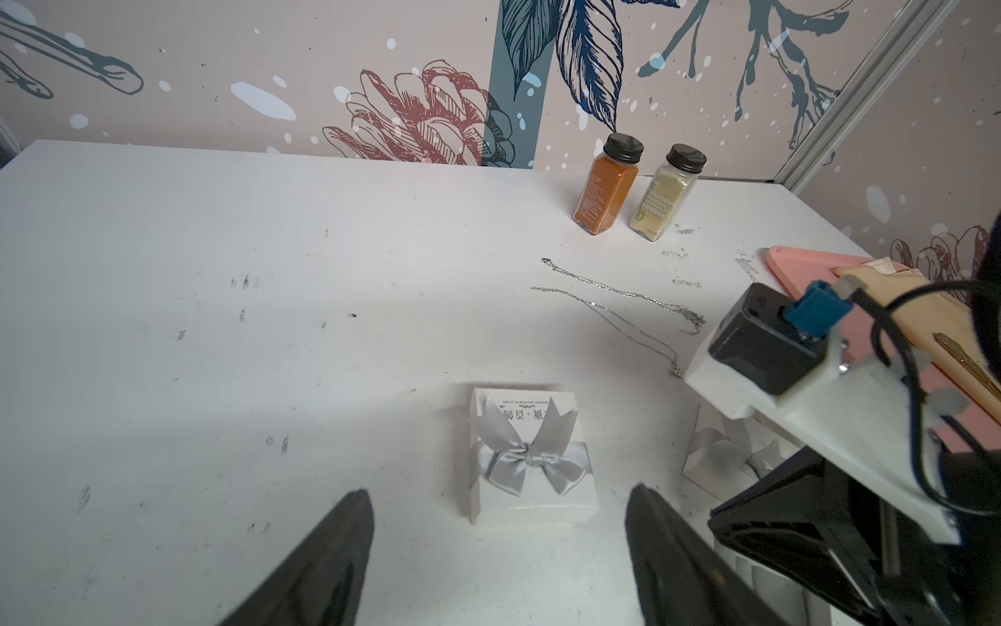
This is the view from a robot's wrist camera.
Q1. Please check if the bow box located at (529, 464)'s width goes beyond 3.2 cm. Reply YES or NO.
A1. YES

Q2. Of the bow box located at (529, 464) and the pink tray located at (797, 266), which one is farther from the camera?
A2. the pink tray

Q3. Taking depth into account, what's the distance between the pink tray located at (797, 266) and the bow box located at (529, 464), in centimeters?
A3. 51.4 cm

